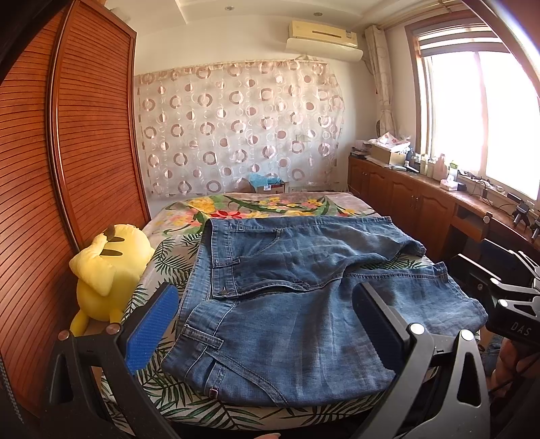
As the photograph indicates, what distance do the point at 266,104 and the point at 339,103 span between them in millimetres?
791

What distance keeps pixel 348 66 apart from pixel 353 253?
7.714 ft

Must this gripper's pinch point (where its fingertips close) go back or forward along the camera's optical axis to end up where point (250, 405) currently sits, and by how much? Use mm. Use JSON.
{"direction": "forward", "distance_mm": 29}

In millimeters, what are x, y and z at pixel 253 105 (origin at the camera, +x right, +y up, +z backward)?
(-112, 1194, -1804)

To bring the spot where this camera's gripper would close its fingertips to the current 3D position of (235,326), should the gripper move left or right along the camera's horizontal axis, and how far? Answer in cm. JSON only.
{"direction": "left", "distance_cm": 3.9}

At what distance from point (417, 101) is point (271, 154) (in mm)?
1611

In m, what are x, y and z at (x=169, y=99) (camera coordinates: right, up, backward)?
(-0.949, 1.272, -1.625)

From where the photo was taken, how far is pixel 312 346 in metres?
0.219

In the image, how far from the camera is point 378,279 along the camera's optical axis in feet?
1.015

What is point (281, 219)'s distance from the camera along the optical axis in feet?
1.735

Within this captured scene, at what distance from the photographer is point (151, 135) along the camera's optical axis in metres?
1.759

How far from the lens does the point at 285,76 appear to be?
5.554ft

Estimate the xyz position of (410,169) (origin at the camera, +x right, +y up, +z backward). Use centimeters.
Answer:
(125.5, 50.1, -143.0)

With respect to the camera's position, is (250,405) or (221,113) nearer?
(250,405)

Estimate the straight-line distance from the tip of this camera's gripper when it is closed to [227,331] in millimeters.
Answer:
157

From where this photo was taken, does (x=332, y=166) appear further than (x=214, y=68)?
Yes

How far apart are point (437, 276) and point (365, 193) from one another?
1837 mm

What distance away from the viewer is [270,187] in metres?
1.994

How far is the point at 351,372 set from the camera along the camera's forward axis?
0.586ft

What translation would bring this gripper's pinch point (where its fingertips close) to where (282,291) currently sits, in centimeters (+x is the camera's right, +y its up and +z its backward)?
(2.7, -6.6, -18.6)

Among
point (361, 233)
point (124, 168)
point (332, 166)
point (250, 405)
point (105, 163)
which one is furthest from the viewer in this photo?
point (332, 166)

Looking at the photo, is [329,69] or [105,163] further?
[329,69]

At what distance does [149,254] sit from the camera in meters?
0.676

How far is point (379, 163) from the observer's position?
1639mm

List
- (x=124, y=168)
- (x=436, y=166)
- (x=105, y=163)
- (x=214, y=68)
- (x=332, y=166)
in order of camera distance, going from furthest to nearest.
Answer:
(x=332, y=166)
(x=214, y=68)
(x=436, y=166)
(x=124, y=168)
(x=105, y=163)

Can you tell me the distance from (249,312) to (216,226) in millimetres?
245

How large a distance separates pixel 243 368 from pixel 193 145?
2.069m
